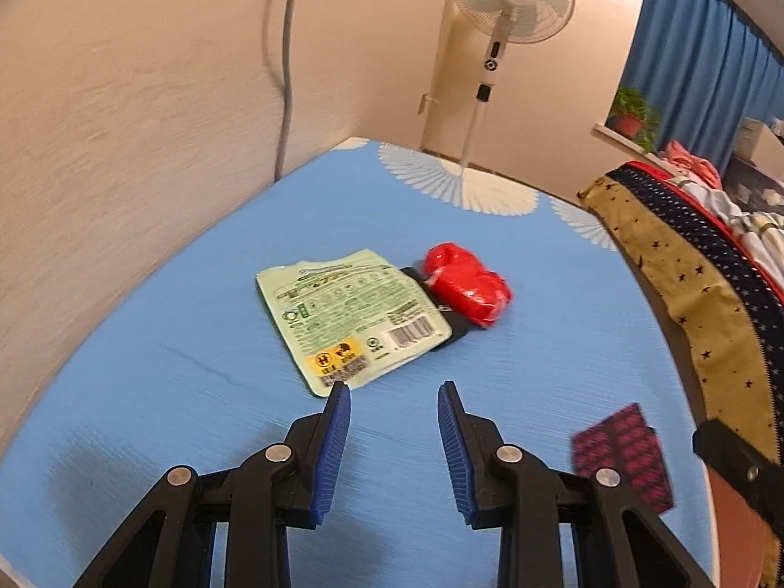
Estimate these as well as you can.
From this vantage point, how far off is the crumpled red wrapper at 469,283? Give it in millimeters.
roughly 245 millimeters
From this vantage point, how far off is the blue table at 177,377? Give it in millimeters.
roughly 162 millimeters
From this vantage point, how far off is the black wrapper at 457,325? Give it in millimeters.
roughly 228 millimeters
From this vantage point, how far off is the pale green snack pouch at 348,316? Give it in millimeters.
roughly 219 millimeters
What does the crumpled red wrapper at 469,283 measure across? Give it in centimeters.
roughly 7.7 centimeters
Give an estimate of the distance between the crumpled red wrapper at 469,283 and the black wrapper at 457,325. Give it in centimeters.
roughly 3.7 centimeters
